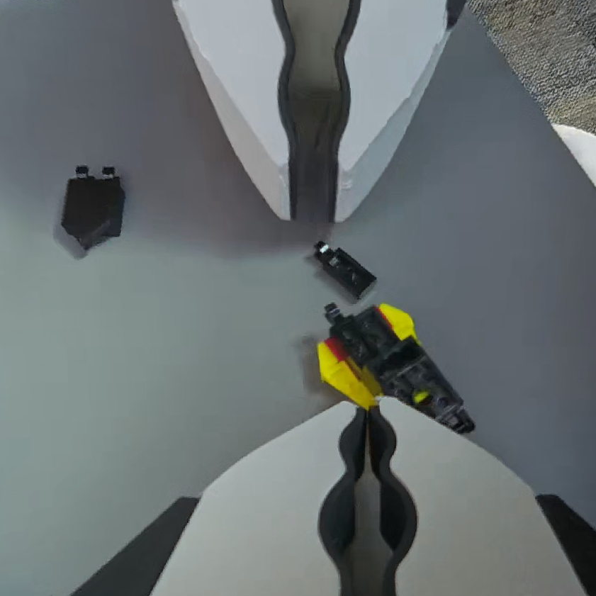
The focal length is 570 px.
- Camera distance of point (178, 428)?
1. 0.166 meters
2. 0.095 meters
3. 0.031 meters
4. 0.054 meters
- 1. 0.166 meters
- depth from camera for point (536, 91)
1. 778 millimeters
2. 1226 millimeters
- 2. 1226 millimeters
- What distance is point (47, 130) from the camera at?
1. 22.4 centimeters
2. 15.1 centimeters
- 1. 22.4 centimeters
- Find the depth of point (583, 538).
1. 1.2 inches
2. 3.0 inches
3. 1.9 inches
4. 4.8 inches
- 2. 3.0 inches
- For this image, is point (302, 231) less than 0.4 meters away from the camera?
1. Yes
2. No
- 1. Yes
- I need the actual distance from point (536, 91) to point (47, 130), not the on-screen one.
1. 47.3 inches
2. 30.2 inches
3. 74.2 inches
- 1. 47.3 inches
